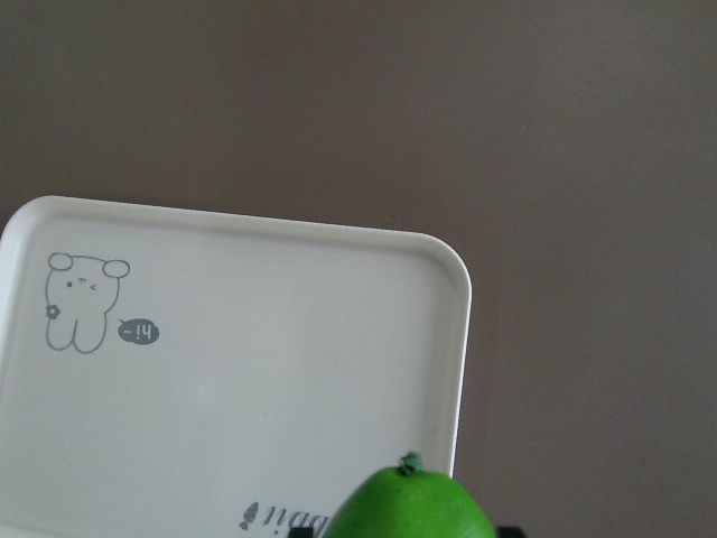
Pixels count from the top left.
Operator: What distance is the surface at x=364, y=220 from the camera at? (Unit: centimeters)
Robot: 32.3
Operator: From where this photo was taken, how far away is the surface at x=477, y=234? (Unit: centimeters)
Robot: 31.1
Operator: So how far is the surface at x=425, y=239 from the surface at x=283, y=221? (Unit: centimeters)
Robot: 8.9
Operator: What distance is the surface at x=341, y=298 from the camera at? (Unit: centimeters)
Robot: 31.7
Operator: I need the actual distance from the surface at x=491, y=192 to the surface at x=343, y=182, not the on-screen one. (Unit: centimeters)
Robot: 9.2
